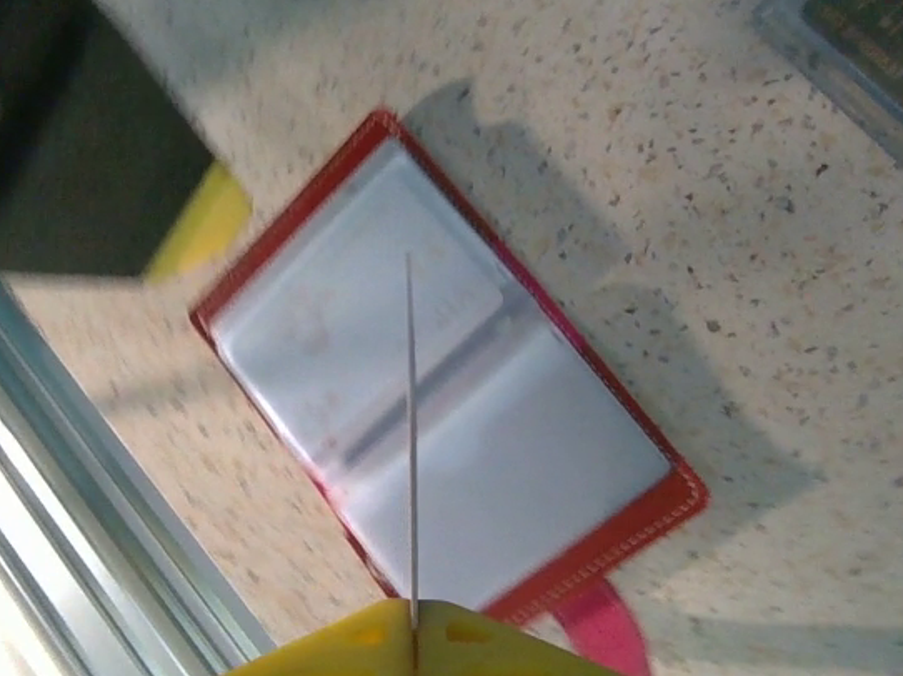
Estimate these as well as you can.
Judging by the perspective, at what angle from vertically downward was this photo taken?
17 deg
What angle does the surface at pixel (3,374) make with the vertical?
88 deg
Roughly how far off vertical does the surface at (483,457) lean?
88 deg
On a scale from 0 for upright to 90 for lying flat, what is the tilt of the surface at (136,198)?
22 deg
